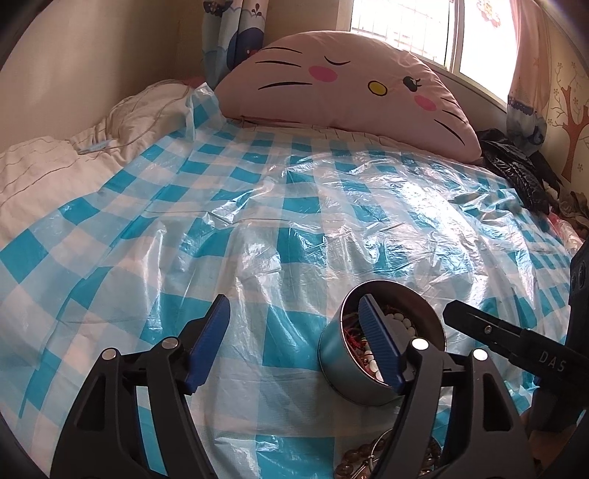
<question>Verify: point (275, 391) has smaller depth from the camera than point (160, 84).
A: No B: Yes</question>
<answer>B</answer>
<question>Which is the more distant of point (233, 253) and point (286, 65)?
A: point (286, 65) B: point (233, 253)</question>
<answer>A</answer>
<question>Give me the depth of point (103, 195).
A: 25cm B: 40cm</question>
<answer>A</answer>
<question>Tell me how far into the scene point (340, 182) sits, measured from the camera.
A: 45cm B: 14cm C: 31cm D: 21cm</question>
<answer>A</answer>
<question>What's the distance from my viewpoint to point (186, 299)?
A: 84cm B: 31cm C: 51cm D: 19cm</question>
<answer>D</answer>
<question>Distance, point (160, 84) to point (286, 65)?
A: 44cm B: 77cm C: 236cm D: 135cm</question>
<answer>A</answer>
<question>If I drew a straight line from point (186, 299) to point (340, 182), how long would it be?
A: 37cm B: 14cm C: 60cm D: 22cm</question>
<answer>A</answer>
